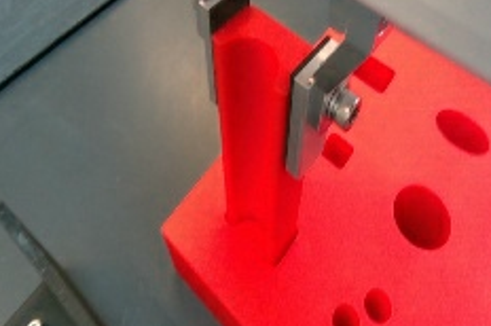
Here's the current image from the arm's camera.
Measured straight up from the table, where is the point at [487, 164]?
4.8 cm.
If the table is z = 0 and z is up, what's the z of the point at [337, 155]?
3.6 cm.
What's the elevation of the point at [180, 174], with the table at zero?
0.0 cm.
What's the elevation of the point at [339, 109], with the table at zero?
14.5 cm.
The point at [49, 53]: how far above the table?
0.0 cm.
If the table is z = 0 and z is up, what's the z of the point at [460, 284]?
4.8 cm.
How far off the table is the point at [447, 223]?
4.5 cm.
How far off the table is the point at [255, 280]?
4.9 cm.
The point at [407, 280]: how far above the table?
4.8 cm.
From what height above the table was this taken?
22.6 cm.
